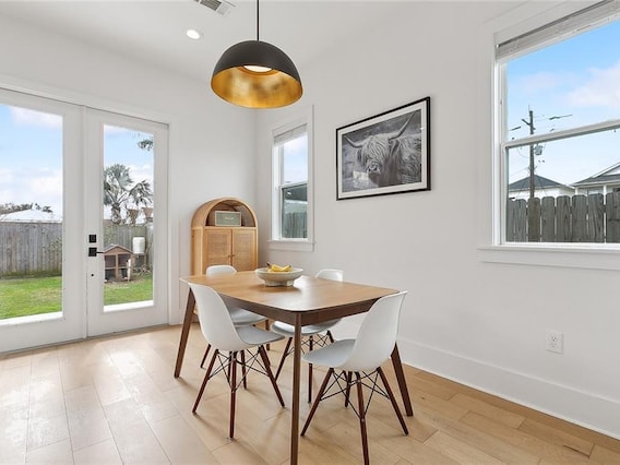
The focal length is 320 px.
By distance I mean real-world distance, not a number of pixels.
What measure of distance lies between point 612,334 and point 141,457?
259 centimetres

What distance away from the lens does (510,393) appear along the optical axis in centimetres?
212

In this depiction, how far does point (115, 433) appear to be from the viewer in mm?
1802

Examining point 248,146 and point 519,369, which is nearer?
point 519,369

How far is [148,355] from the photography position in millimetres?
2937

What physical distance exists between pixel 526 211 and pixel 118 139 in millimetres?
3957

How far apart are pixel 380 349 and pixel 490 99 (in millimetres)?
1885

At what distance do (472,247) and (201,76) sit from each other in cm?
366

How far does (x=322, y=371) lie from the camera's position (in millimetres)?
2576

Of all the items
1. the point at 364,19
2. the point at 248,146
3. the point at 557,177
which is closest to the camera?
the point at 557,177

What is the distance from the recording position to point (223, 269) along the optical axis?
10.3 feet

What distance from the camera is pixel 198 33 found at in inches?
125

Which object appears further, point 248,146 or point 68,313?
point 248,146

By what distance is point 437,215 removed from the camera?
2548 millimetres

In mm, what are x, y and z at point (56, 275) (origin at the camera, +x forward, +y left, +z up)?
(3248, 2493, -424)

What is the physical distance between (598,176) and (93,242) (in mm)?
4282

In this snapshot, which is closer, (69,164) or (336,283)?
(336,283)

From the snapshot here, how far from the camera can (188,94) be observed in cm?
403

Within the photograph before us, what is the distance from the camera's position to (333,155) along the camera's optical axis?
11.3 ft

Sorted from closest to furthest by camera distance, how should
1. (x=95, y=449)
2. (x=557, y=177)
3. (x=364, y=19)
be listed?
(x=95, y=449) → (x=557, y=177) → (x=364, y=19)

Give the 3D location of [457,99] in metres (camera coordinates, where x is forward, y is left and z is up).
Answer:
(2.41, -1.12, 1.00)

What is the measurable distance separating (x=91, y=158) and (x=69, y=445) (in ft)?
8.95

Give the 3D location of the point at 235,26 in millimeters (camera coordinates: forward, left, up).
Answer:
(3085, 706, 1955)
